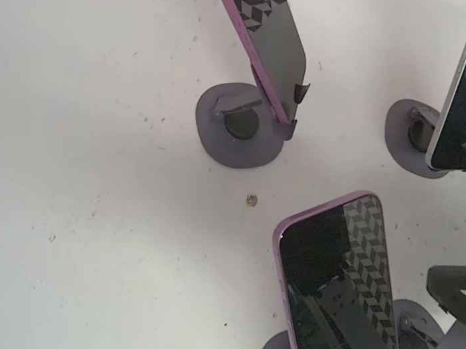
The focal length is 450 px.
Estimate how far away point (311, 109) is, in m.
0.455
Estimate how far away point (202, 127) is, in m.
0.414
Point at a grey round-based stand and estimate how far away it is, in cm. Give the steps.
Position in the image: (408, 118)
Opposite edges: (408, 99), (419, 175)
Apparent span = sqrt((419 - 408)**2 + (175 - 99)**2) = 77 px
Physical span ~ 7.9 cm
Depth = focal length * physical span / apparent span = 450 * 7.9 / 77 = 46.2 cm
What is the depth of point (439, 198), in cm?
45.7
